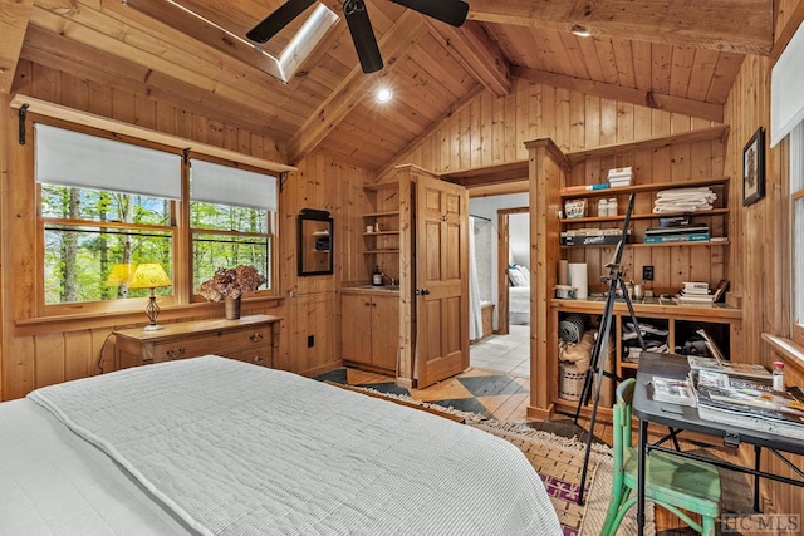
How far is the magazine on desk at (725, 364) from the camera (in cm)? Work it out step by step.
Endpoints: (696, 331), (771, 378)
Real size ≈ 39.4 cm
Size in pixels = sqrt((771 - 696)^2 + (378 - 331)^2) = 89 px
Focal length ≈ 390 px
Depth = focal length * real size / size in pixels = 390 * 39.4 / 89 = 172.7 cm
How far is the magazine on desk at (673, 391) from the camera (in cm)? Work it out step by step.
Endpoints: (651, 390), (694, 395)
Real size ≈ 15.6 cm
Size in pixels = sqrt((694 - 651)^2 + (395 - 390)^2) = 43 px
Depth = focal length * real size / size in pixels = 390 * 15.6 / 43 = 141.5 cm
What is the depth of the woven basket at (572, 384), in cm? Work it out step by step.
Endpoints: (572, 364), (572, 401)
Real size ≈ 29.6 cm
Size in pixels = 401 - 364 = 37 px
Depth = focal length * real size / size in pixels = 390 * 29.6 / 37 = 312.0 cm
